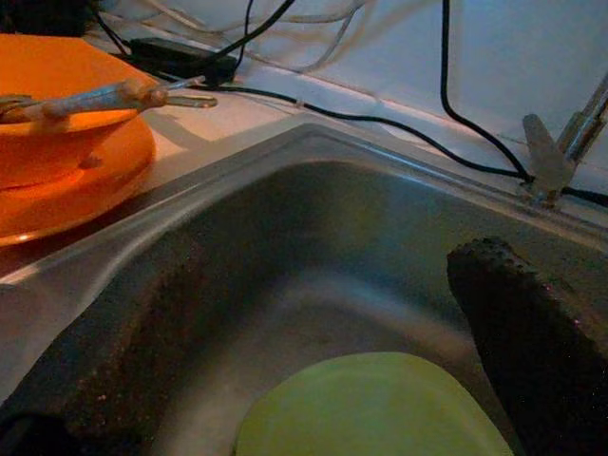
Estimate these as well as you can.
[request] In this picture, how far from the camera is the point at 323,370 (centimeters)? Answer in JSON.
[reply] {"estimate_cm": 36.6}
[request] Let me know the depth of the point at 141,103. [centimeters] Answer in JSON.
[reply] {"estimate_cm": 12.3}
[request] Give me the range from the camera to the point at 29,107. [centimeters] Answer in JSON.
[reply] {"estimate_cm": 16.9}
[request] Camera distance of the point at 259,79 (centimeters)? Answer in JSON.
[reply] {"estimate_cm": 50.7}
